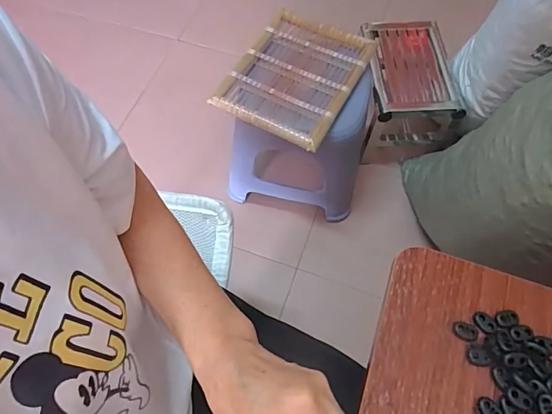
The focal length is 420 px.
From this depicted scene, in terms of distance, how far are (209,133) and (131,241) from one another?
54.56 inches

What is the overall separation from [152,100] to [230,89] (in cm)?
90.2

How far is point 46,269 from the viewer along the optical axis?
22.7 centimetres

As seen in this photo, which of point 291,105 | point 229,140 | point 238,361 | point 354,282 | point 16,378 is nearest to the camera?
point 16,378

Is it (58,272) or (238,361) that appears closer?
(58,272)

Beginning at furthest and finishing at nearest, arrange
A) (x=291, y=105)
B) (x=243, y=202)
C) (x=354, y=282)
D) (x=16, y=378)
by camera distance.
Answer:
(x=243, y=202)
(x=354, y=282)
(x=291, y=105)
(x=16, y=378)

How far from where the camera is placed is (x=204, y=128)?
5.478 ft

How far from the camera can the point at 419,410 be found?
37.0cm

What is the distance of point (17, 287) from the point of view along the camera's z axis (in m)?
0.211

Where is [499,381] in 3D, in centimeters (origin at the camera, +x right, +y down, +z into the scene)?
(19.5, 15.2, 37.4)

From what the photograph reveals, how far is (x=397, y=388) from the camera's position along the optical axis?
0.379m

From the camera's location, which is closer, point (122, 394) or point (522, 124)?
point (122, 394)

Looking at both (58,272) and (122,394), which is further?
(122,394)

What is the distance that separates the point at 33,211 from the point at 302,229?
32.36 inches

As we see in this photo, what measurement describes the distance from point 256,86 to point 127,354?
0.628 metres

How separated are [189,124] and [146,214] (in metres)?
1.375

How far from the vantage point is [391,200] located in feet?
3.523

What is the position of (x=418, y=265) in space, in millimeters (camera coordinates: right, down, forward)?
(143, 59, 427)

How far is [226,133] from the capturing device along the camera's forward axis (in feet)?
5.432

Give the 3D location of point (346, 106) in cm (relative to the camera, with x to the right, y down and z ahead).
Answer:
(13.5, -19.3, 80.0)

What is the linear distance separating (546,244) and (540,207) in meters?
0.069

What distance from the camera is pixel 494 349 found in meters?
0.383

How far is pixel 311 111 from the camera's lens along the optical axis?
2.574ft
